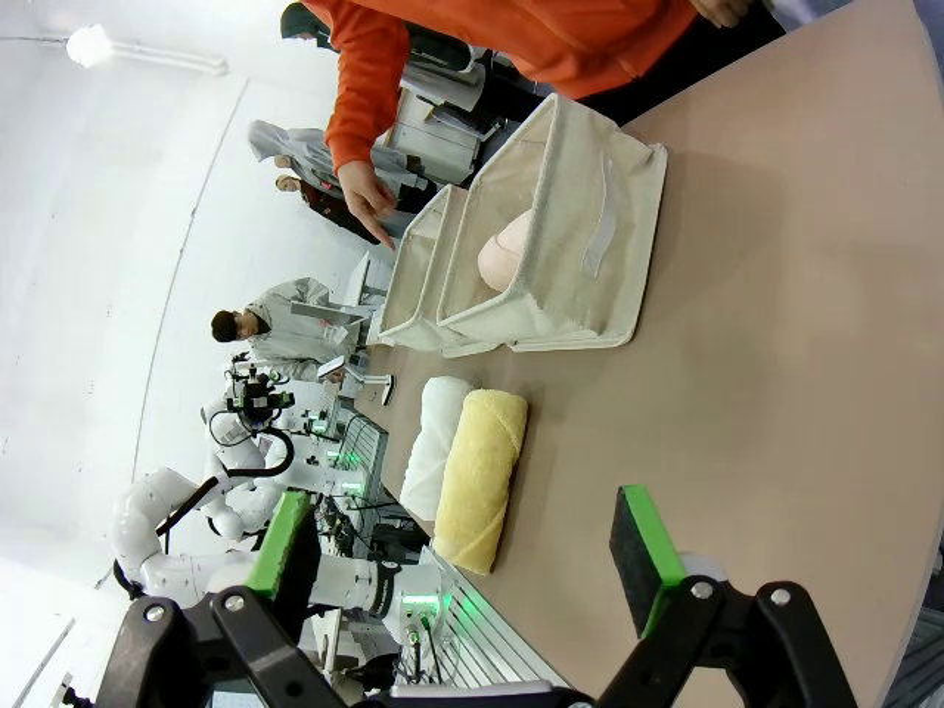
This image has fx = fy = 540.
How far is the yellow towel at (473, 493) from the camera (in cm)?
63.7
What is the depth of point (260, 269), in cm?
455.8
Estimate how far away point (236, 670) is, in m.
0.090
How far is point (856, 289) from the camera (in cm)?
27.1
